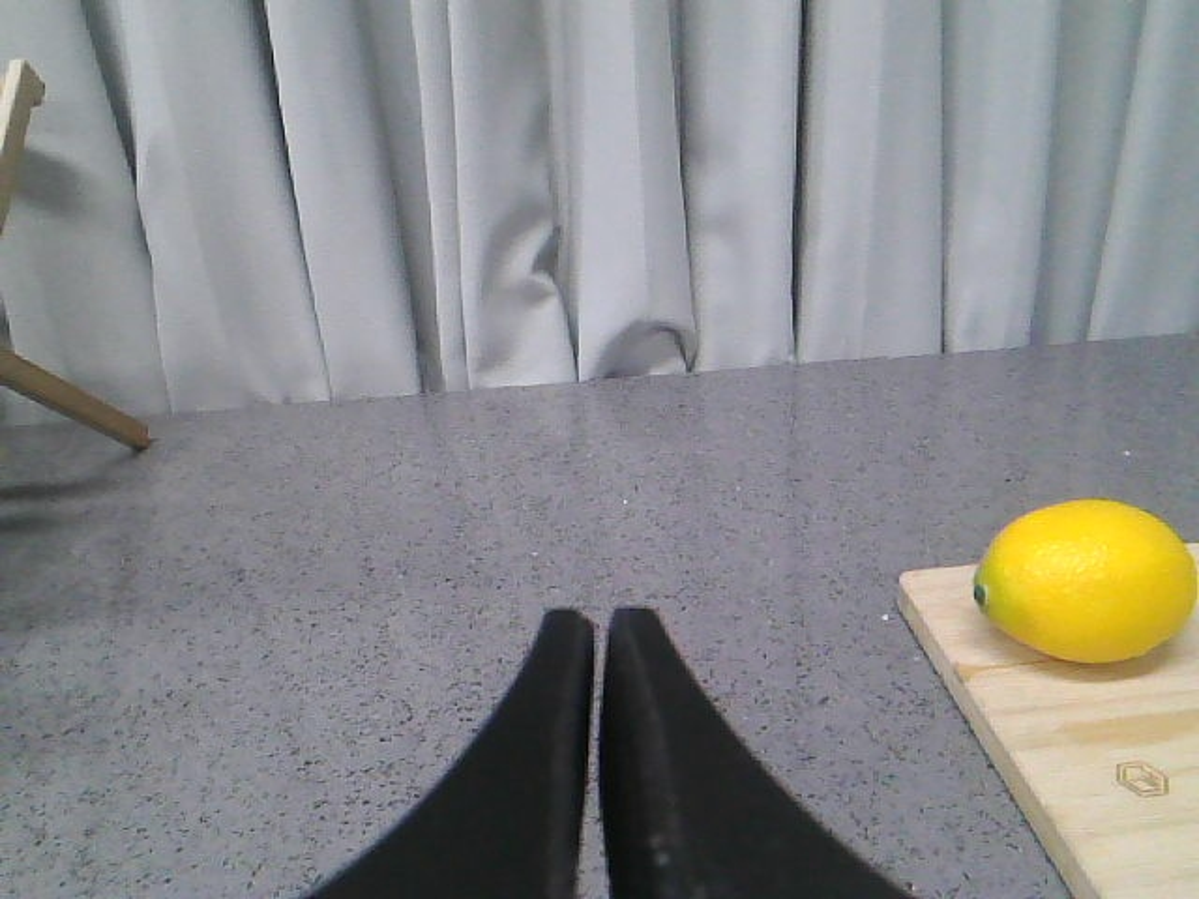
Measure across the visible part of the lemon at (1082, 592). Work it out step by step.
Physical span ≈ 6.9 cm
Opposite edges: (1051, 657), (1127, 504)
Apparent span = √((1127 - 1051)² + (657 - 504)²) = 171 px
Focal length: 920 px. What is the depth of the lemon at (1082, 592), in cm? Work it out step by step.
Distance = focal length · physical span / apparent span = 920 · 6.9 / 171 = 37.1 cm
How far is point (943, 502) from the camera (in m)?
0.548
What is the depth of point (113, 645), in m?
0.473
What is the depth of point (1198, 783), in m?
0.324
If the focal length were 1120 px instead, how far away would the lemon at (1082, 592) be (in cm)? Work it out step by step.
Distance = focal length · physical span / apparent span = 1120 · 6.9 / 171 = 45.2 cm
